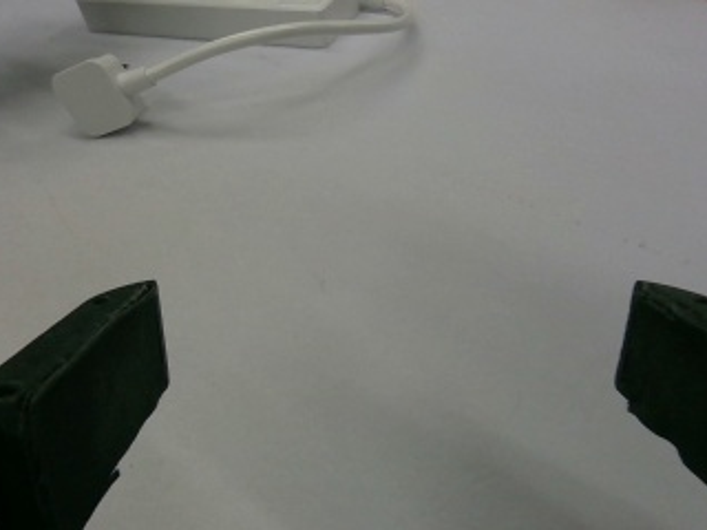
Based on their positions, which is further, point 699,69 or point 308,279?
point 699,69

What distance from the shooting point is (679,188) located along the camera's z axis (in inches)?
7.61

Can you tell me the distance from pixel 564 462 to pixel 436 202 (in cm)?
11.1

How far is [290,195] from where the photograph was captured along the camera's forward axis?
0.706ft

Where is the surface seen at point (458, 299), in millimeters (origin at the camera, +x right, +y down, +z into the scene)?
(36, 12, 168)

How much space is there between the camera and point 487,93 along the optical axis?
25.5 centimetres

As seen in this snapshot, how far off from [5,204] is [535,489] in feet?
0.854

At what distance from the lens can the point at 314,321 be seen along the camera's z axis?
0.167 meters

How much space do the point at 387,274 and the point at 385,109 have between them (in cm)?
11.6

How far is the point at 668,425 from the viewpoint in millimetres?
83

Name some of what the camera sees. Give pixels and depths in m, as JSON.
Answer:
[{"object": "plug", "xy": [93, 98], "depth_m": 0.251}]

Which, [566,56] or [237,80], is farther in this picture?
[237,80]

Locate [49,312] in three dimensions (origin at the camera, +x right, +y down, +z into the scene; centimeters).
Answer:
(-11.7, 1.8, 18.2)

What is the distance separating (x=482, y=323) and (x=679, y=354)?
3.21 inches

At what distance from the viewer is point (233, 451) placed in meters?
0.139

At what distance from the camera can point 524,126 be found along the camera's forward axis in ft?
0.763

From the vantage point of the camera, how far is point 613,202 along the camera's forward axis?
19.2cm

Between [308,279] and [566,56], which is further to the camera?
[566,56]
